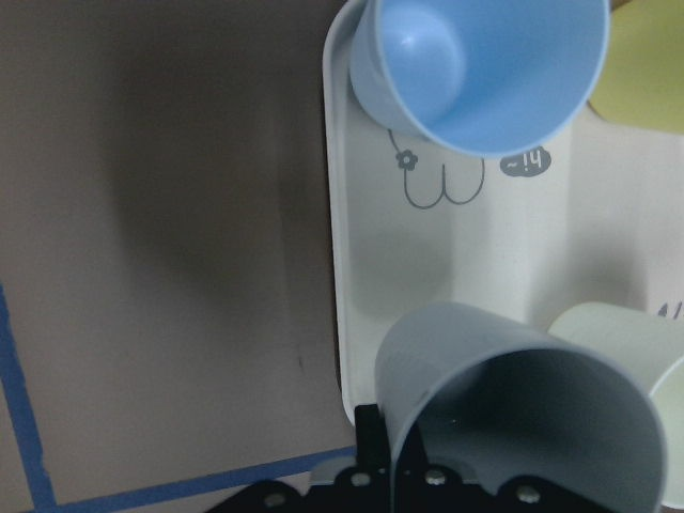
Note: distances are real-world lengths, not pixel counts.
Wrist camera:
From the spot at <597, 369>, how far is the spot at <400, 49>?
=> Roughly 15.9 cm.
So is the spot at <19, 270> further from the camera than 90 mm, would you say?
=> Yep
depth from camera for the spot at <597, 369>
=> That's 19.1 cm.
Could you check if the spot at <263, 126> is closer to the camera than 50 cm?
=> Yep
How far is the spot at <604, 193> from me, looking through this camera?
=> 26.5 cm from the camera.
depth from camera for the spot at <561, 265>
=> The spot at <561, 265> sits about 26.9 cm away.
